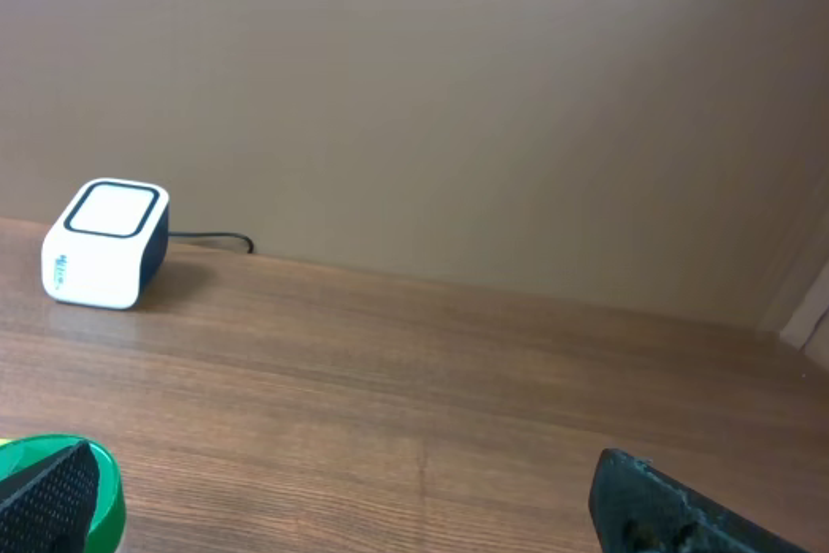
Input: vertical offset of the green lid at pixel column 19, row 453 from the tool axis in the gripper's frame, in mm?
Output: 79 millimetres down
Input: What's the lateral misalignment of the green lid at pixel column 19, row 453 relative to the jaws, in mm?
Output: 133 millimetres to the left
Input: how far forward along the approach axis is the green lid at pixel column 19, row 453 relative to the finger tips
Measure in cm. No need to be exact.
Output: 9 centimetres
